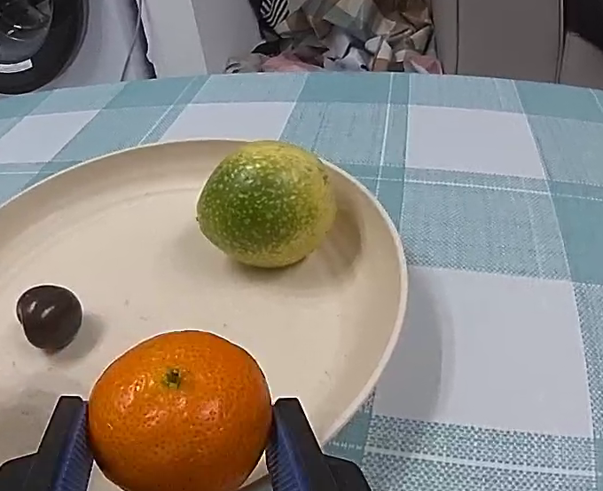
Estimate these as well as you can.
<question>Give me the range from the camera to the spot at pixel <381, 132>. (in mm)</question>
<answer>About 306 millimetres</answer>
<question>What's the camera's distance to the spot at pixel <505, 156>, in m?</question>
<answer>About 0.278 metres</answer>
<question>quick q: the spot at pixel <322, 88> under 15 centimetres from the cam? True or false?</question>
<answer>False</answer>
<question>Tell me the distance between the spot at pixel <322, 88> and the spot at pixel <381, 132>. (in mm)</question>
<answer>About 79 millimetres</answer>
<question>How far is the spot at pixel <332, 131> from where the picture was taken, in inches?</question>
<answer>About 12.3 inches</answer>
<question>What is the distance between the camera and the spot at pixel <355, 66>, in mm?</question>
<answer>About 1281 millimetres</answer>
